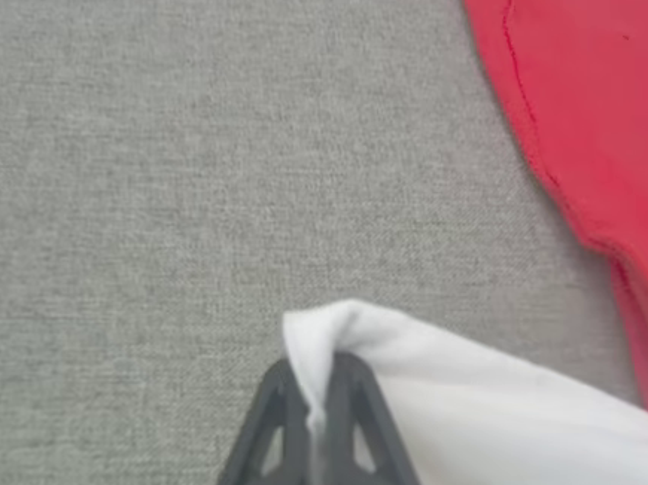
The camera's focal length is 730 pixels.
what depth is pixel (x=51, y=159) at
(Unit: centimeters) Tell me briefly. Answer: Measured from the camera, pixel (x=51, y=159) is 18.4 centimeters away.
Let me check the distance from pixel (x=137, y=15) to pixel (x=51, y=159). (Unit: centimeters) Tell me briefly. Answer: The vector from pixel (x=137, y=15) to pixel (x=51, y=159) has a length of 7.2 centimeters.
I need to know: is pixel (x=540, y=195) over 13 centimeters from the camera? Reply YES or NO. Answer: YES
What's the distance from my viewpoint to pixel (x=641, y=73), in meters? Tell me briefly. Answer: Relative to the camera, pixel (x=641, y=73) sits at a depth of 0.241 meters.
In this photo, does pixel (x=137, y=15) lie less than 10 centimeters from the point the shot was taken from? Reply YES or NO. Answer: NO
